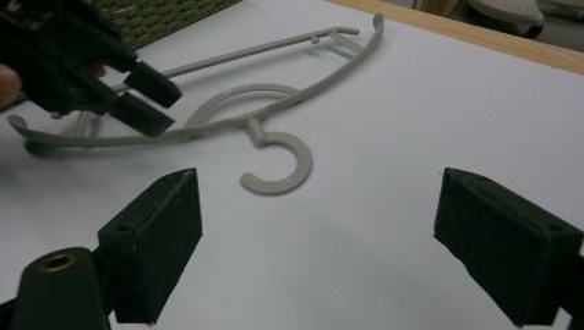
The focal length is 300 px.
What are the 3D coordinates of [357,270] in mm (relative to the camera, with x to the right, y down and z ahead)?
(42, 68, 192)

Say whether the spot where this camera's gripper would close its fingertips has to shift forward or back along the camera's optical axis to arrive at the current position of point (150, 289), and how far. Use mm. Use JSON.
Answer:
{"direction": "back", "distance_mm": 44}

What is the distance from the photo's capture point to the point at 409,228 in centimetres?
20.8

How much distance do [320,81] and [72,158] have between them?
247mm

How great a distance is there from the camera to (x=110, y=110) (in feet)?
0.716

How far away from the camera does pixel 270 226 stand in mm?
216

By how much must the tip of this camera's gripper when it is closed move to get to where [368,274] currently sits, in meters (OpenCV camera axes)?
(0.040, 0.063, 0.077)

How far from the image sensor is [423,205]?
0.720 feet

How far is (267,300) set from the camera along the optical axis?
0.183 m

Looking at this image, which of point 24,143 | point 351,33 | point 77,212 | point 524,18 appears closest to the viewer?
point 77,212

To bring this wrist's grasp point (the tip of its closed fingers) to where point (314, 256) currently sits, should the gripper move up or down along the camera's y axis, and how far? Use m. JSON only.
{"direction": "down", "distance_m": 0.055}

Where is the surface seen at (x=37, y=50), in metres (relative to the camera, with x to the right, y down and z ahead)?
(-0.163, -0.074, 0.191)

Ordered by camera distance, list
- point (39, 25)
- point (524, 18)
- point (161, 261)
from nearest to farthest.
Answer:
point (161, 261)
point (39, 25)
point (524, 18)

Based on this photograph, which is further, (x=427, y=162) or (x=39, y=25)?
(x=427, y=162)

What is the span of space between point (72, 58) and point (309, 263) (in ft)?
0.702

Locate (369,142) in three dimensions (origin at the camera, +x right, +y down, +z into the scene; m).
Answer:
(0.069, -0.020, 0.264)

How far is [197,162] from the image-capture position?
0.852 feet

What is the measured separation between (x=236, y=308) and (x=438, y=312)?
0.119 metres

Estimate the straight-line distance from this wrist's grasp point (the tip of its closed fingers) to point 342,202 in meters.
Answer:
0.119

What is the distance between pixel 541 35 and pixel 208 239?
1.925 metres

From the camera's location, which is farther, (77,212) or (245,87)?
(245,87)

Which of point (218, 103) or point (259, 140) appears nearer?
point (259, 140)

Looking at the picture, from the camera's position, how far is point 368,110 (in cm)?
29.1

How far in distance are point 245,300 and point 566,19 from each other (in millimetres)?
2141

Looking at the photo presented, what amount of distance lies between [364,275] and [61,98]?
22.9 centimetres

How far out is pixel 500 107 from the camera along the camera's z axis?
283 mm

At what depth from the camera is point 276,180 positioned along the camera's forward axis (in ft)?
0.795
